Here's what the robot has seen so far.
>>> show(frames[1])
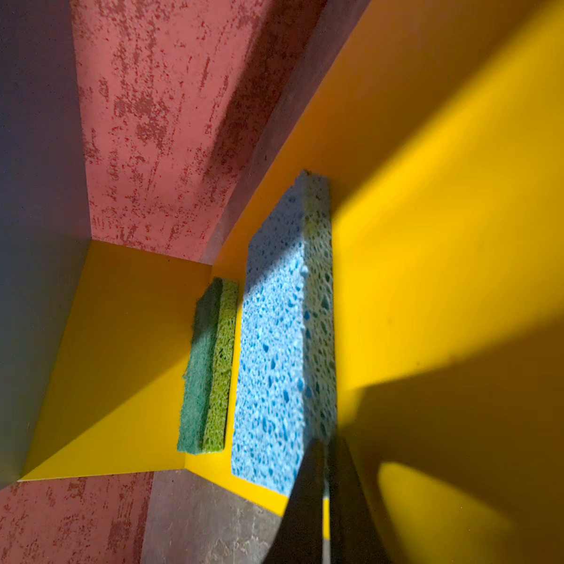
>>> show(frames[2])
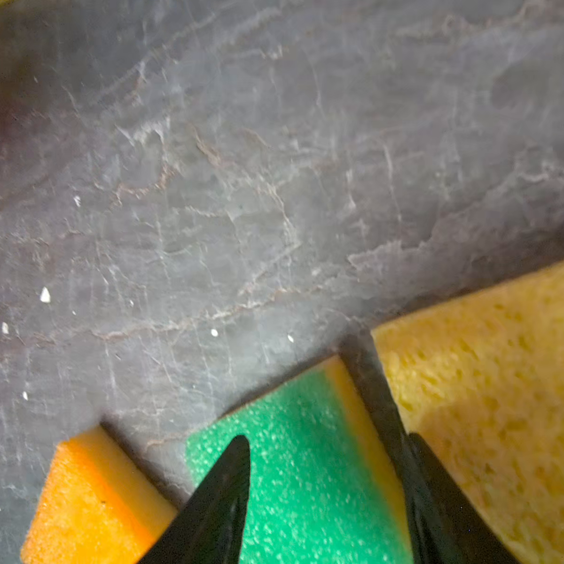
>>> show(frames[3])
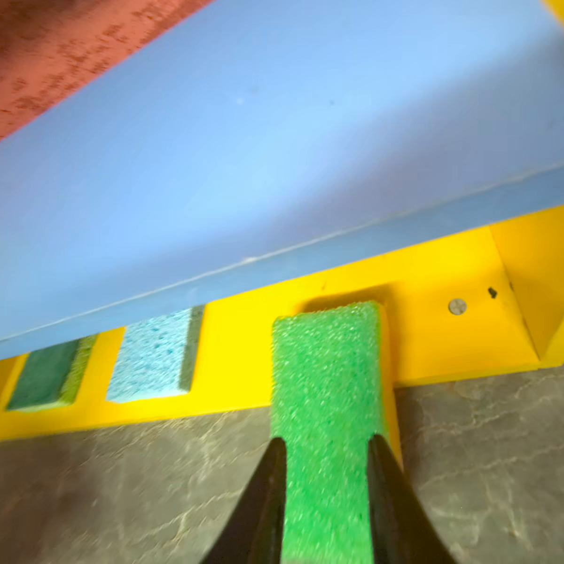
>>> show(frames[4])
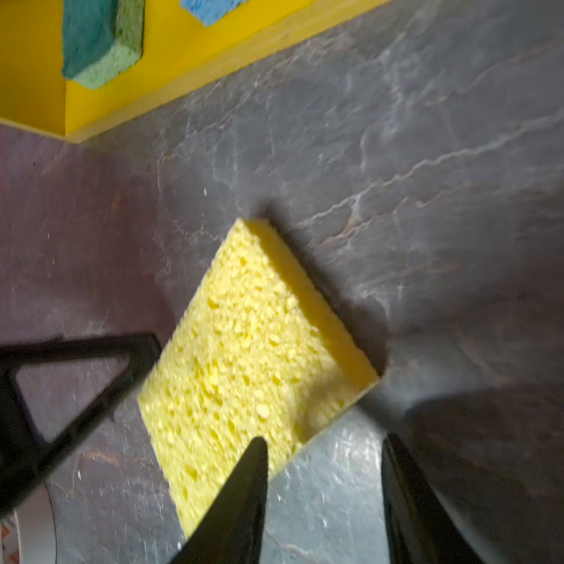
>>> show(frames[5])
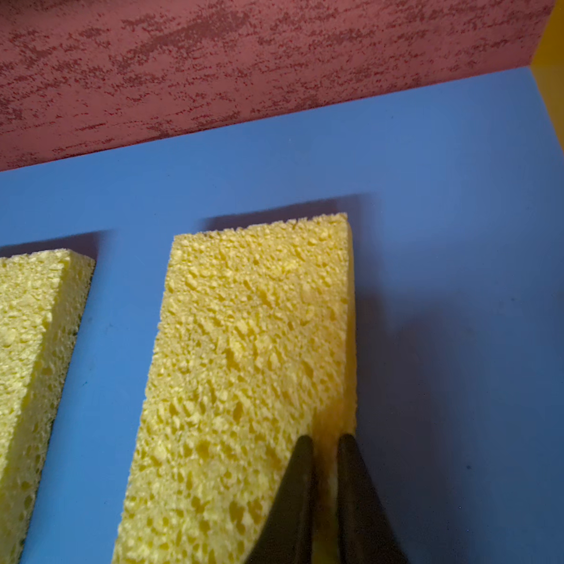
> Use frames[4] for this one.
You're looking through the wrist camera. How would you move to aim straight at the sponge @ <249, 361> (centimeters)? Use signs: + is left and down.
(+2.4, -0.8)
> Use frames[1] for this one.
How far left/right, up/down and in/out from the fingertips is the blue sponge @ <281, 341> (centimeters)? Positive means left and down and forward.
(+1.4, -0.8, +4.1)
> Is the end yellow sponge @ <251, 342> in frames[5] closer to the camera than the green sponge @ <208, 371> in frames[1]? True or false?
true
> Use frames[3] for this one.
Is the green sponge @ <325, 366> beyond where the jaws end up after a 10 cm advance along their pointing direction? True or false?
false
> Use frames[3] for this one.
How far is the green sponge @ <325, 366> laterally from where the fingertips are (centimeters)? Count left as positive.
-0.5
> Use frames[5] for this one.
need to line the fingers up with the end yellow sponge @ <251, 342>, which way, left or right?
left
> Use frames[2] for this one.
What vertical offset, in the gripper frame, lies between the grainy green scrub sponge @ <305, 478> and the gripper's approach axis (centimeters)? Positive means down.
+1.7
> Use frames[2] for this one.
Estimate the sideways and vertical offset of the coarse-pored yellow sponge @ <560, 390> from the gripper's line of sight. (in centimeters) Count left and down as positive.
(-6.4, -2.5)
